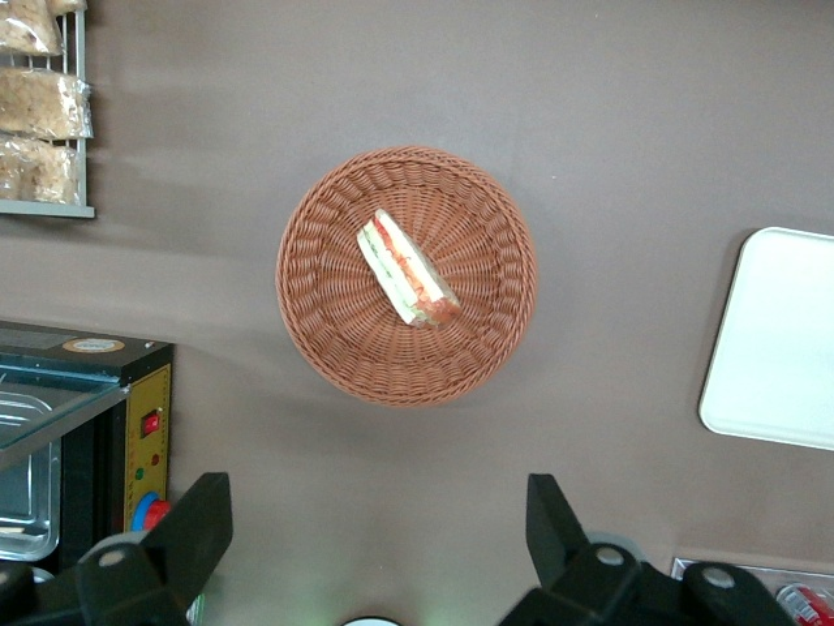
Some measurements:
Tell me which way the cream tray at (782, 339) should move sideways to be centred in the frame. Left.
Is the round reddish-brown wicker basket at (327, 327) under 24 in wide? Yes.
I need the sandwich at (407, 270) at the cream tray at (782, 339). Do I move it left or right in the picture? Right.
